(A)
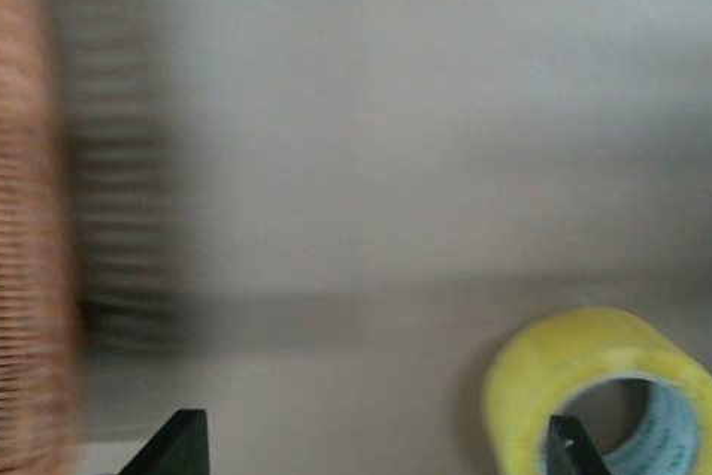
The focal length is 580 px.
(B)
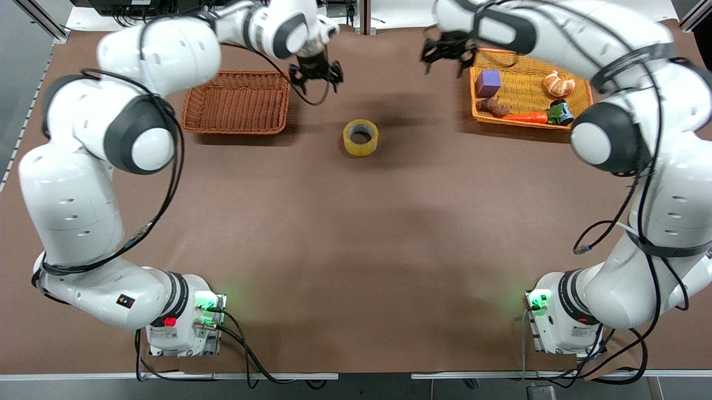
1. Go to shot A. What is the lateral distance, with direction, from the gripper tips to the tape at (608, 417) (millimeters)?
right: 115 millimeters
